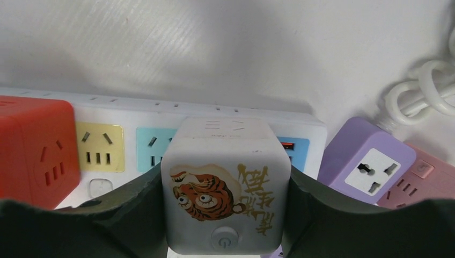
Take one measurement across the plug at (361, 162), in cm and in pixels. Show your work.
True span ≈ 5.9 cm
Endpoints: (330, 142), (393, 182)
Apparent span = √((393 − 330)² + (182 − 142)²) = 75 px
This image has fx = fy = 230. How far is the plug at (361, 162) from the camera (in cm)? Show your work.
Distance = focal length × true span / apparent span = 230 × 5.9 / 75 = 18.1 cm
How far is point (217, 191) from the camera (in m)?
0.099
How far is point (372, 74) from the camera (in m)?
0.181
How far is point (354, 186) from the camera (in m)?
0.187
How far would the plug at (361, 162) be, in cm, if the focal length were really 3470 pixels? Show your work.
Distance = focal length × true span / apparent span = 3470 × 5.9 / 75 = 273.0 cm
